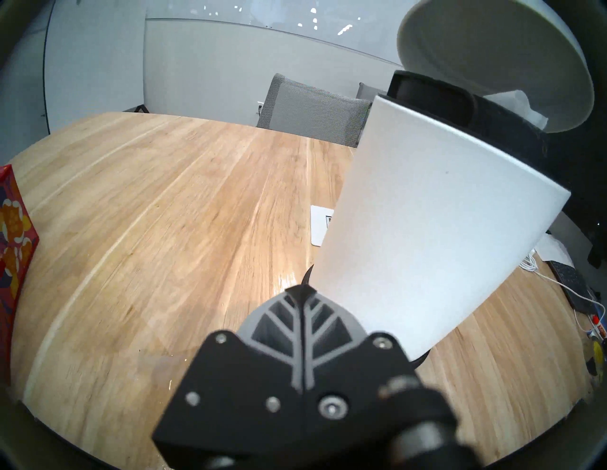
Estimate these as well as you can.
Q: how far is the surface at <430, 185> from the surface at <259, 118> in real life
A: 1.072 m
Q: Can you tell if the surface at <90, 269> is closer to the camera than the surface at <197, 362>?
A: no
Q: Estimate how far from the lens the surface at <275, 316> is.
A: 0.082 m
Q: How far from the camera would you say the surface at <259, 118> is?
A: 1.041 m
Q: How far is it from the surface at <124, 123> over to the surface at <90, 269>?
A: 0.607 m
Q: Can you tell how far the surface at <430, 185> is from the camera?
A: 0.123 m
